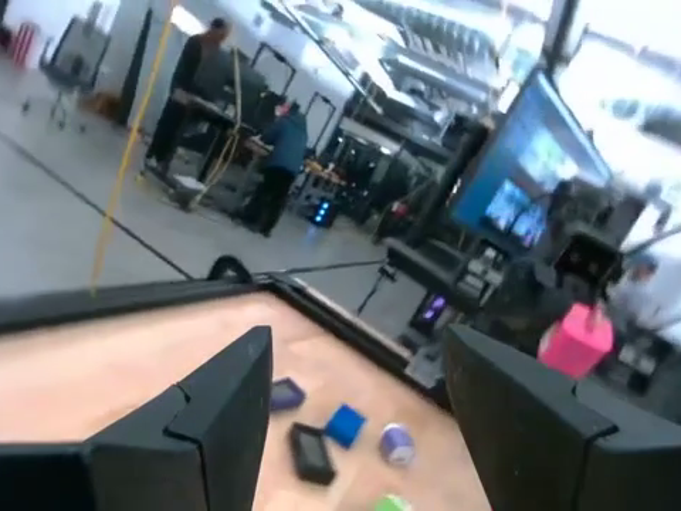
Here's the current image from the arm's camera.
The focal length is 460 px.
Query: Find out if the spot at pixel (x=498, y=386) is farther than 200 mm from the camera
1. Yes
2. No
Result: 2. No
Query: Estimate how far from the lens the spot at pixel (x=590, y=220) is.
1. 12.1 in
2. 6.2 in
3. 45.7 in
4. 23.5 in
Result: 4. 23.5 in
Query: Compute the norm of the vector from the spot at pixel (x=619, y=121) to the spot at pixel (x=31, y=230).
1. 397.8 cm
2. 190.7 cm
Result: 1. 397.8 cm
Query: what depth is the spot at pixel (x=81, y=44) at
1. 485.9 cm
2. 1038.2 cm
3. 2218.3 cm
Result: 1. 485.9 cm
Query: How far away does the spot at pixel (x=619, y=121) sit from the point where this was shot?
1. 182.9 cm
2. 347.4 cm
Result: 2. 347.4 cm
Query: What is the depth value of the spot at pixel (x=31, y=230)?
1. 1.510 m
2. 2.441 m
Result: 2. 2.441 m
